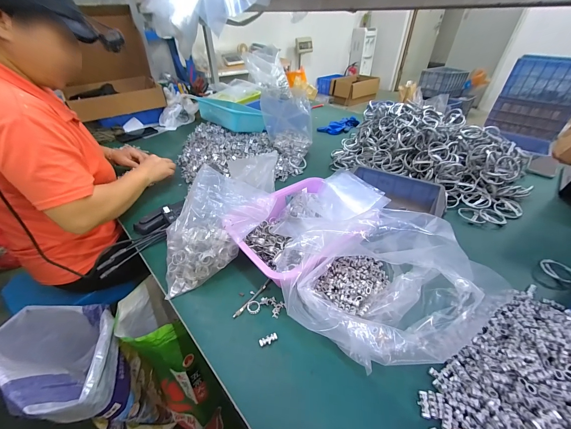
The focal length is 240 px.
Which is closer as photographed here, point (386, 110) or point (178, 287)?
point (178, 287)

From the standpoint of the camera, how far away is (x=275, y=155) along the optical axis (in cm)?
65.1

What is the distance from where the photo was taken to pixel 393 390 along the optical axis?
346mm

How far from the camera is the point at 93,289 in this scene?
768 millimetres

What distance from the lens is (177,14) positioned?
2.209 feet

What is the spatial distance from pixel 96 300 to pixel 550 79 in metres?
2.861

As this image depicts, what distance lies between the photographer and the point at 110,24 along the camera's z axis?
3.071 feet

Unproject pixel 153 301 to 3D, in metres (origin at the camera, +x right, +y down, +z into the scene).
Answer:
(-0.359, 0.235, 0.653)

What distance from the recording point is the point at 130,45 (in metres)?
1.024

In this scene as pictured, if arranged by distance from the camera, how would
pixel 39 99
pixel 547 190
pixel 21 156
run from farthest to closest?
pixel 547 190
pixel 39 99
pixel 21 156

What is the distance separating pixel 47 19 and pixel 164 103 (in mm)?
660

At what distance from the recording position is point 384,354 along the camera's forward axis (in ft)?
1.111

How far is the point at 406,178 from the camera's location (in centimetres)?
66.4

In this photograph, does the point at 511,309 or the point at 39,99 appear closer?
the point at 511,309

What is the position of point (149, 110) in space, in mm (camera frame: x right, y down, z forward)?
(-631, -483, 1120)

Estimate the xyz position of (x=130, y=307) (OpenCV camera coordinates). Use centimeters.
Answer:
(-37.6, 22.7, 58.7)

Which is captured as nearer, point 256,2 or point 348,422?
point 348,422

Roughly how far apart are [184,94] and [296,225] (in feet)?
3.289

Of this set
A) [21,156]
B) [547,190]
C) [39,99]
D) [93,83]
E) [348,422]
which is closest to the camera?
[348,422]

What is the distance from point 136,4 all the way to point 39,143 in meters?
0.898

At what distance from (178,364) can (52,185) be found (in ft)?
1.518

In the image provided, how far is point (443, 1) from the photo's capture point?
0.335m

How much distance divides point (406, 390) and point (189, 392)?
20.13 inches
